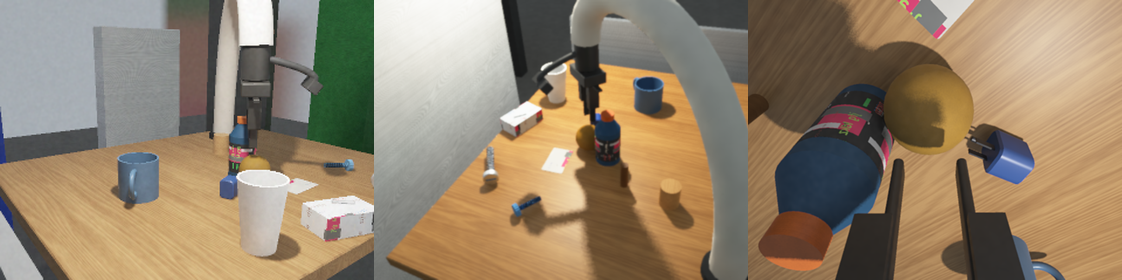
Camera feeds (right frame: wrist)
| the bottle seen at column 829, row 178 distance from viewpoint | 135 mm. |
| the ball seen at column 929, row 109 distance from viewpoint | 158 mm. |
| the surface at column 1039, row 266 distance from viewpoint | 322 mm. |
